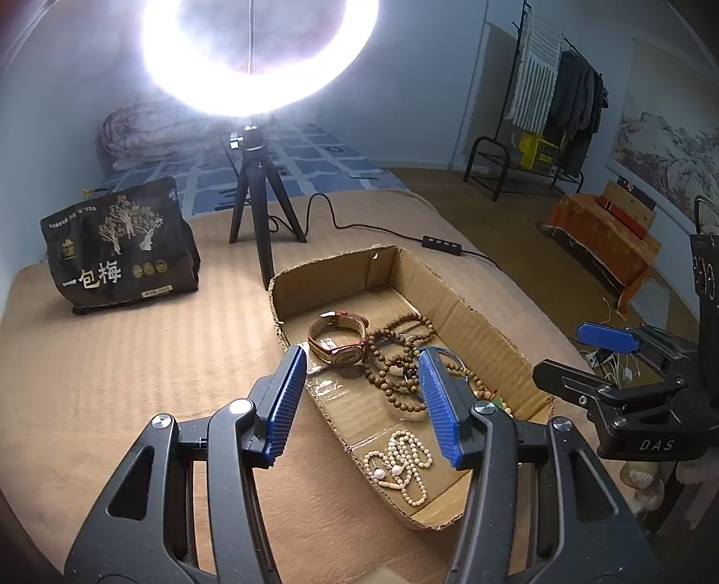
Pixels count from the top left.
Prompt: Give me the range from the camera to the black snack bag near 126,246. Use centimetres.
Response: Maybe 25.3 centimetres.

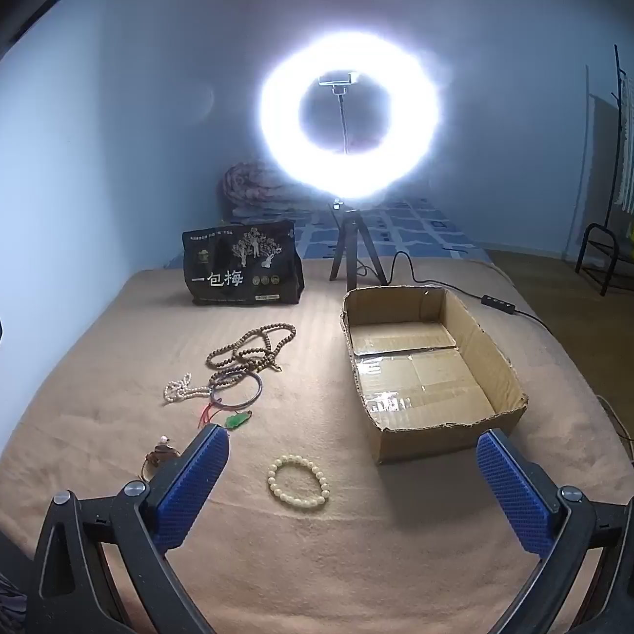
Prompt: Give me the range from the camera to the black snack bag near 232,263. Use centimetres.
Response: Maybe 53.1 centimetres.

